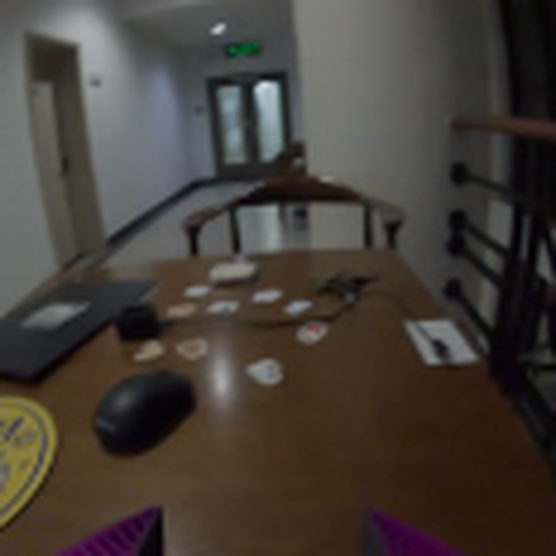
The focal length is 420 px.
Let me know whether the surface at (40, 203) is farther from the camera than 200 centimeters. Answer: Yes.
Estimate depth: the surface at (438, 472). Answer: That's 27.5 centimeters.
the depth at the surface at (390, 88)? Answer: Somewhere near 143.0 centimeters.
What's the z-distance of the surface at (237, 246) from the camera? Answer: It's 151.0 centimeters away.
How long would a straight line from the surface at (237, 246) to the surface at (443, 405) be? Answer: 121.8 centimeters
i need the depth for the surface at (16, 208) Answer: It's 240.0 centimeters away.
